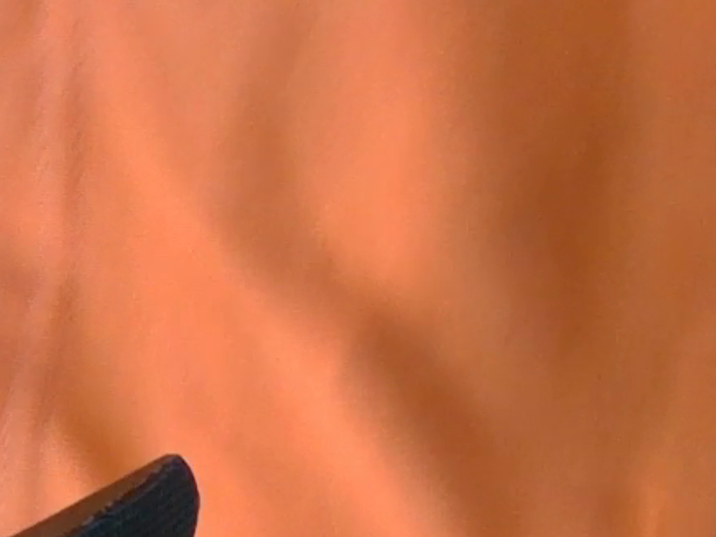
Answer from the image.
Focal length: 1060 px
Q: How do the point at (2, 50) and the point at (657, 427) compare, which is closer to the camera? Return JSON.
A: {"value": "point at (657, 427)"}
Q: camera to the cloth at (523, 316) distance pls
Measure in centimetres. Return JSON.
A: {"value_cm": 18.0}
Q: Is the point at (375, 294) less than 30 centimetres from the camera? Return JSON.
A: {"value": true}
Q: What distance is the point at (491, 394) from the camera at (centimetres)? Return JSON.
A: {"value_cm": 18.7}
